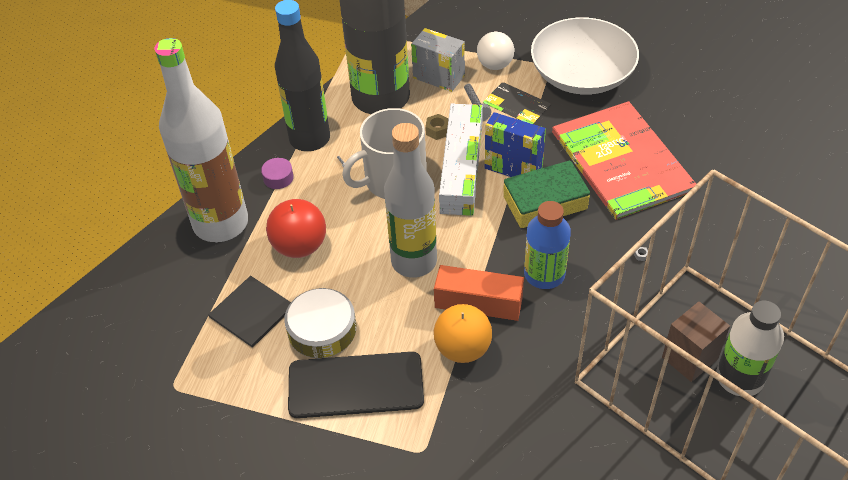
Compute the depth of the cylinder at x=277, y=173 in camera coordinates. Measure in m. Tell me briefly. 1.37 m or so.
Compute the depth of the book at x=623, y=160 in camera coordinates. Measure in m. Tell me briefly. 1.37 m or so.
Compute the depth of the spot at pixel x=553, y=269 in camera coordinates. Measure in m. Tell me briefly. 1.22 m or so.
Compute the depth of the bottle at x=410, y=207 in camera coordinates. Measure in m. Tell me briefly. 1.17 m or so.
